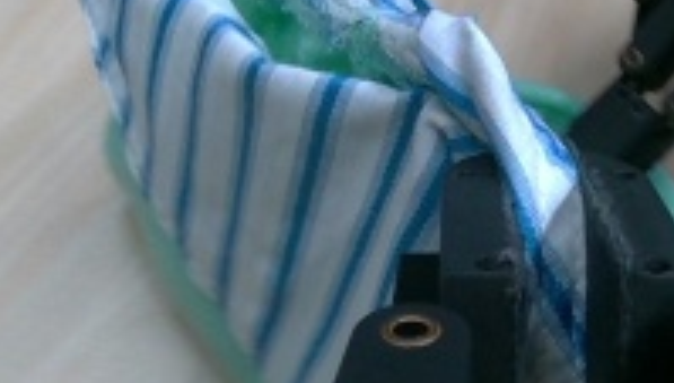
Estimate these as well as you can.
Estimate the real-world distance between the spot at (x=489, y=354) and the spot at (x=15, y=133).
195 mm
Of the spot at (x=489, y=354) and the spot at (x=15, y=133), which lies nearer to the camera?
The spot at (x=489, y=354)
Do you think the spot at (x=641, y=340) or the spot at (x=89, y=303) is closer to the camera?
The spot at (x=641, y=340)
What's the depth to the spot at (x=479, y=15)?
278 mm
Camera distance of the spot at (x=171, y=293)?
207 mm
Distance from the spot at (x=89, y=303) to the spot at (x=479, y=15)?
169 mm
